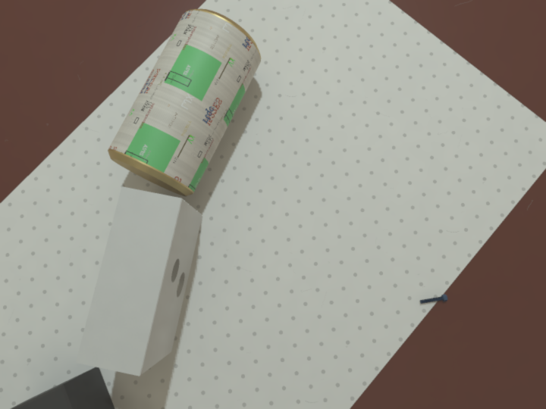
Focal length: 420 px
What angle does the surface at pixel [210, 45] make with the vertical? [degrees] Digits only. 78
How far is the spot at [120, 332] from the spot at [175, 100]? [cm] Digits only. 14.9
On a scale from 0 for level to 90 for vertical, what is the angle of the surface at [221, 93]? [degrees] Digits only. 49
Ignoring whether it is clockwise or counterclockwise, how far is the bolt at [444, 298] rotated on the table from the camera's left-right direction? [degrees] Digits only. 9
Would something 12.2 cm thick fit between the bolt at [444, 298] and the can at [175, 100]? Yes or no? Yes.
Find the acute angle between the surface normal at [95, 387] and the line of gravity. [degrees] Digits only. 90
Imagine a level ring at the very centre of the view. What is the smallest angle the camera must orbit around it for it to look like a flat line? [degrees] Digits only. 81
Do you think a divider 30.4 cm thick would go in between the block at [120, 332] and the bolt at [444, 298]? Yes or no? No.
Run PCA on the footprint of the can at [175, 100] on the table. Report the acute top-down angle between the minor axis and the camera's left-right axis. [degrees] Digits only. 26
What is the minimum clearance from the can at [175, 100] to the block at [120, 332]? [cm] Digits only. 0.8
